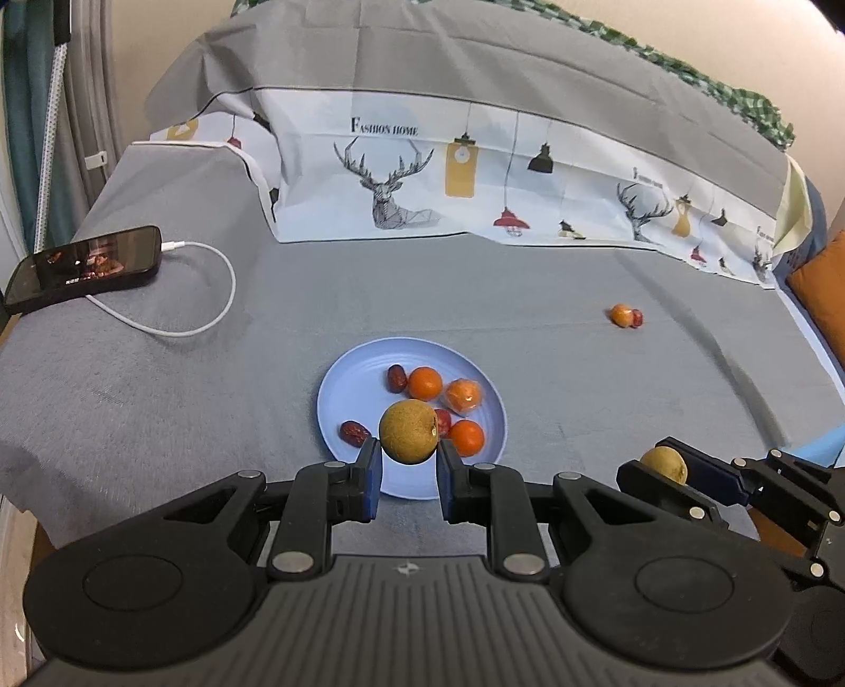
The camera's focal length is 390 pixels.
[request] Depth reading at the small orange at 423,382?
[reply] roughly 0.411 m
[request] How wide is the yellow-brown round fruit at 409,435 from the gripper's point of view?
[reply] roughly 0.022 m
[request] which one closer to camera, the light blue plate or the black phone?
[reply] the black phone
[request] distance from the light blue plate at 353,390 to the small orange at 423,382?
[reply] roughly 0.074 m
